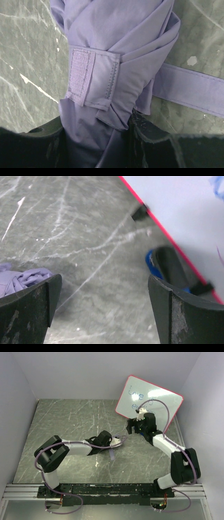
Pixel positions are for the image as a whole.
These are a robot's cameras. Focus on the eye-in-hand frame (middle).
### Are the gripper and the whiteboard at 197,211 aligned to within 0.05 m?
no

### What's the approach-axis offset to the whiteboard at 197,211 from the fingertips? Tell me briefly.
To be level with the whiteboard at 197,211, the gripper must still advance 9.6 cm.

